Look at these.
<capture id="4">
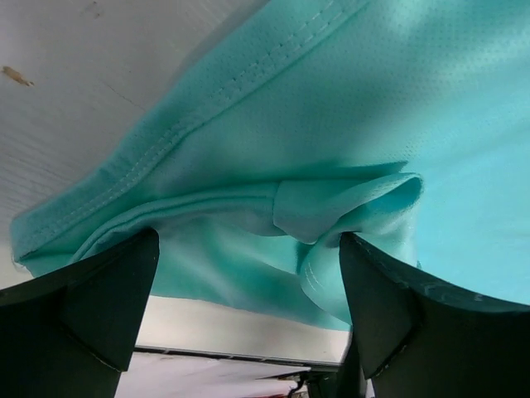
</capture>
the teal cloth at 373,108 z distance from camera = 0.104 m
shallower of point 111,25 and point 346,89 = Point 111,25
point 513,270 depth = 0.280 m
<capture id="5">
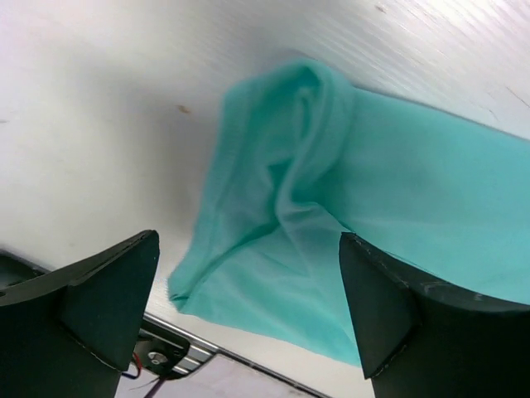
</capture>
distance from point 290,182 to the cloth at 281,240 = 0.047 m
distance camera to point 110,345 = 0.104 m
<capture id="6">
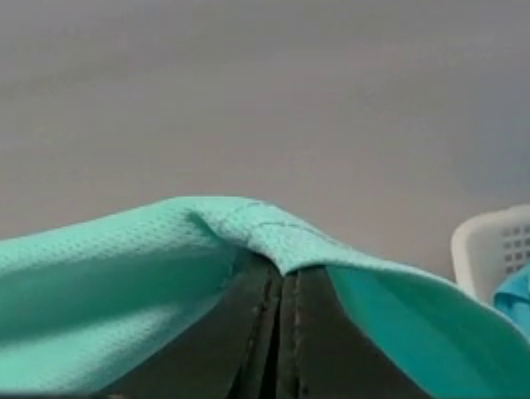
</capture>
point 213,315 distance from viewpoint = 0.107 m
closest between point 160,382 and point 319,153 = Point 160,382
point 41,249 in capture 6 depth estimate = 0.154 m
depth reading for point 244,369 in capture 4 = 0.453 m
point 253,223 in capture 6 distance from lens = 0.141 m
